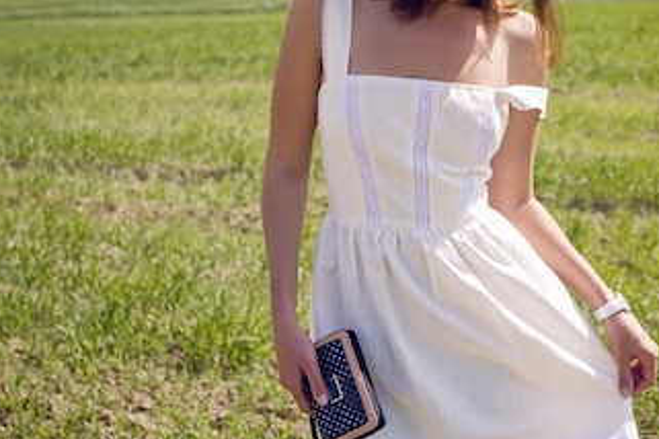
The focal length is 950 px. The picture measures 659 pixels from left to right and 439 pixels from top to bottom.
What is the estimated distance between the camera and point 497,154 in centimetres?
239

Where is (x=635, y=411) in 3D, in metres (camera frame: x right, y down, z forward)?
(1.33, 0.84, 4.11)

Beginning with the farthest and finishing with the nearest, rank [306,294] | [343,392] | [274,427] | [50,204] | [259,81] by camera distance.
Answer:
[259,81] → [50,204] → [306,294] → [274,427] → [343,392]

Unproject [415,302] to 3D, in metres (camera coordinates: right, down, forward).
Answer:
(0.19, 0.19, 2.15)

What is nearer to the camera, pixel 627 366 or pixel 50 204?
pixel 627 366

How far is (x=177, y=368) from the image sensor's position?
463cm

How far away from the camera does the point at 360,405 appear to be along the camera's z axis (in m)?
2.06

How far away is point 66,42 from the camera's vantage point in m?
21.3

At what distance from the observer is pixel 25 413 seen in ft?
13.5

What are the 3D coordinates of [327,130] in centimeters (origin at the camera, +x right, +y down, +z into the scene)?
(0, -20, 217)

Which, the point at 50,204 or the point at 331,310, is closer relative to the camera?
the point at 331,310

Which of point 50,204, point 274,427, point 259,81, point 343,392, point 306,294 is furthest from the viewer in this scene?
point 259,81

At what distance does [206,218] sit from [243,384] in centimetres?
280

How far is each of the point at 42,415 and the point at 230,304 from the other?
4.02 feet

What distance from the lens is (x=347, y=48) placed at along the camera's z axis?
2.14 metres

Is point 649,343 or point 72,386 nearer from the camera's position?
point 649,343

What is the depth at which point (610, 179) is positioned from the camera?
7.71 meters

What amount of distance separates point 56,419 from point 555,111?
8.36 meters

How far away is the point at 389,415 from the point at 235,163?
6.57m

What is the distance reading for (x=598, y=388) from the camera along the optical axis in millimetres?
2265

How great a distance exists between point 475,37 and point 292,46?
1.46 ft

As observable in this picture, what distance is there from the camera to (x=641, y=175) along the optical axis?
771 centimetres

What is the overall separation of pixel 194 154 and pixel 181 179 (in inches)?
29.0
